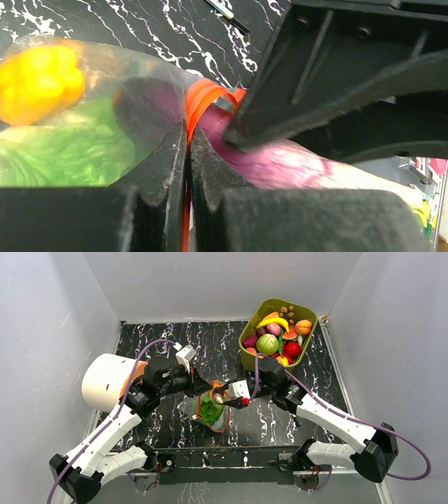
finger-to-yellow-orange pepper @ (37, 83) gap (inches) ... 6.7
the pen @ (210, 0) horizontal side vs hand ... right
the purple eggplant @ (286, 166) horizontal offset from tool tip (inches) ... right by 1.8
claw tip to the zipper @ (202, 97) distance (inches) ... 1.0
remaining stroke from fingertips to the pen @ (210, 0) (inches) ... 14.5
